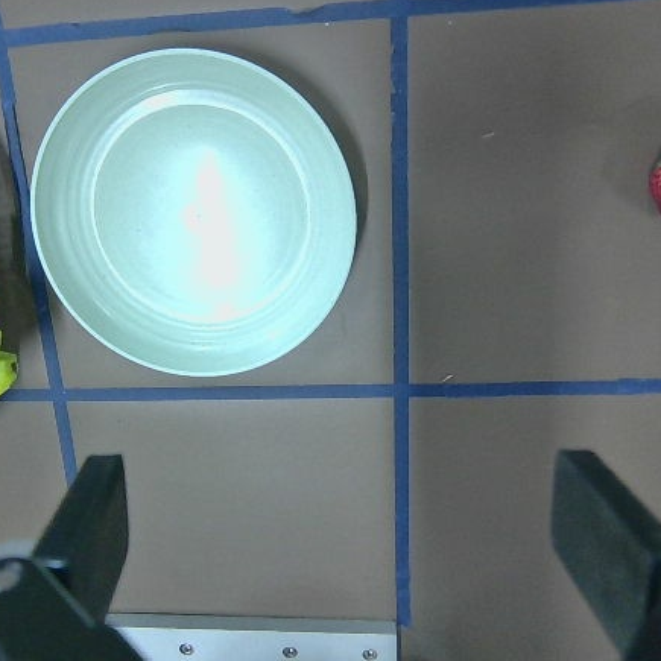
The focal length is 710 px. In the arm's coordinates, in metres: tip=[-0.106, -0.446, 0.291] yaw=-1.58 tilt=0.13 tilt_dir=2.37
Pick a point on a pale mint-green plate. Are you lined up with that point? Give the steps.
Pale mint-green plate: at (195, 208)
Going straight down, the gripper lands at: (356, 225)
Offset right in the picture ≈ -0.100 m
Offset up in the picture ≈ 0.006 m
Picture right, in the arm's axes = (cos(yaw), sin(yaw)) = (cos(-1.58), sin(-1.58)) = (-0.009, -1.000)
Picture up, in the arm's axes = (-sin(yaw), cos(yaw)) = (1.000, -0.009)
Move = offset right × picture right + offset up × picture up = -0.100 × (-0.009, -1.000) + 0.006 × (1.000, -0.009) = (0.007, 0.100) m
Goal = tip + move = (-0.106, -0.446) + (0.007, 0.100) = (-0.099, -0.346) m
Distance to move = √(0.007² + 0.100²) = 0.100 m
Lined up (within 0.02 m)? 0.100 ≥ 0.02, so no
